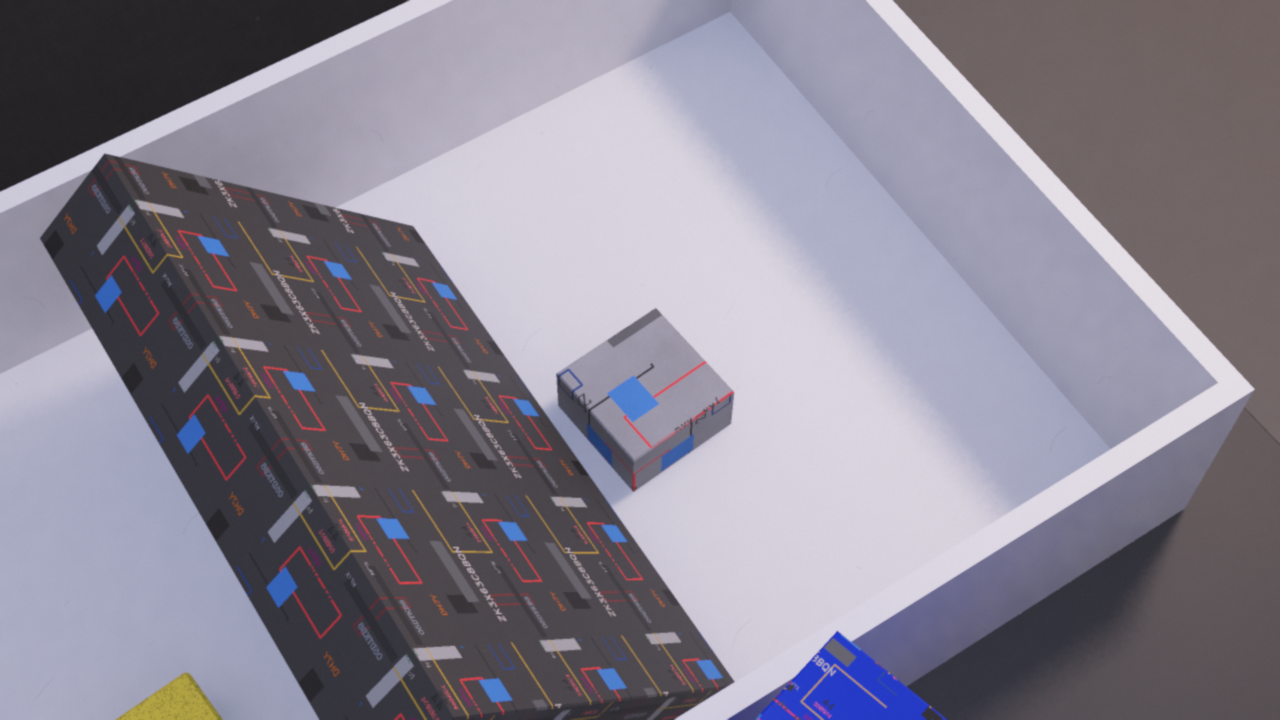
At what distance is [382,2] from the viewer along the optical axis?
4.836ft

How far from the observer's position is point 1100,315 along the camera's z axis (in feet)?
2.931

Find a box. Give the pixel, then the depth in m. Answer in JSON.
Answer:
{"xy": [371, 460], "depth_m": 0.766}

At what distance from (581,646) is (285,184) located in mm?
336

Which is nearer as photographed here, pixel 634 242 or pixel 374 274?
pixel 374 274

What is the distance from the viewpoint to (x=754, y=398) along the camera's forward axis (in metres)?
0.961

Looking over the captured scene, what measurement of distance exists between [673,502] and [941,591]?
18.1 centimetres

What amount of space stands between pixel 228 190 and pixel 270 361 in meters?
0.123

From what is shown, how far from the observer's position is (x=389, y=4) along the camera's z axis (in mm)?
1481

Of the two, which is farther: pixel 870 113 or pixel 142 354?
pixel 870 113

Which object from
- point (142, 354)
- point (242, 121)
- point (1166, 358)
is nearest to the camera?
point (142, 354)

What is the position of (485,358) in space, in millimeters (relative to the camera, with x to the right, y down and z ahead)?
(-76, -1, 916)

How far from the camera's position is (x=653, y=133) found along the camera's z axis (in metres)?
1.048

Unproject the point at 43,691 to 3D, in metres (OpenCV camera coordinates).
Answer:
(-0.281, 0.156, 0.878)

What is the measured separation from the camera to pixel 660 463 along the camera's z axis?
36.54 inches

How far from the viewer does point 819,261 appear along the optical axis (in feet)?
3.296

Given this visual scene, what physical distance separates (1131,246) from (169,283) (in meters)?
1.493

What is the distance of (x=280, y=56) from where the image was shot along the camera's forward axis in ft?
4.761
